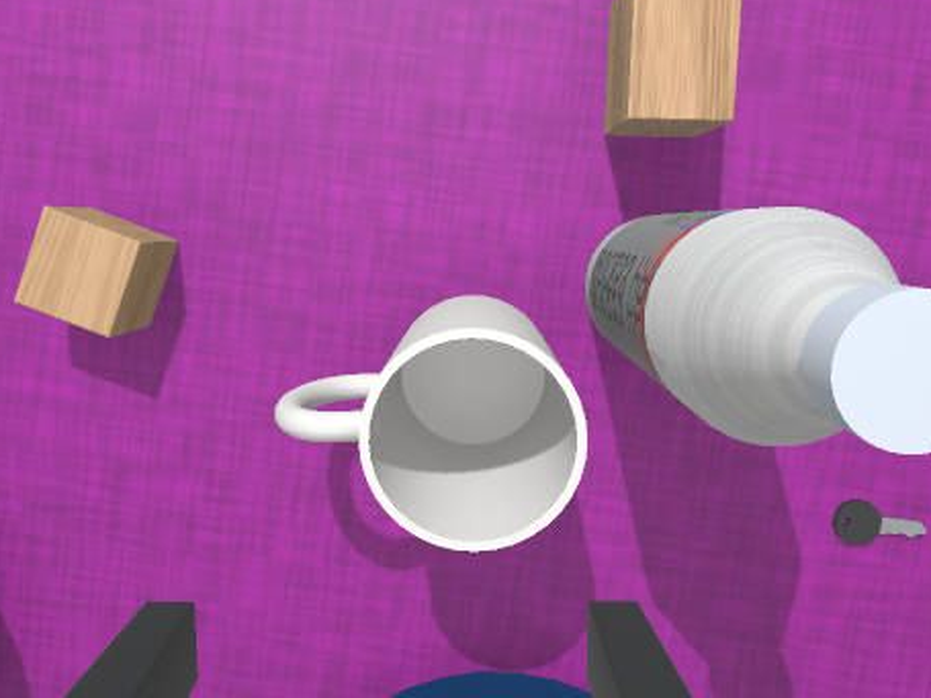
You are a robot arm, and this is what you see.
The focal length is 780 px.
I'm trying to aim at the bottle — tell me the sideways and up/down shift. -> Right: 7.9 cm and up: 4.8 cm
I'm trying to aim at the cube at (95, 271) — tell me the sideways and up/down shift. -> Left: 12.8 cm and up: 4.8 cm
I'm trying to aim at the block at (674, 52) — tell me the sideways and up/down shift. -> Right: 8.9 cm and up: 12.7 cm
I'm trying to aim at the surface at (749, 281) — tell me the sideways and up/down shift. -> Right: 7.8 cm and up: 5.6 cm
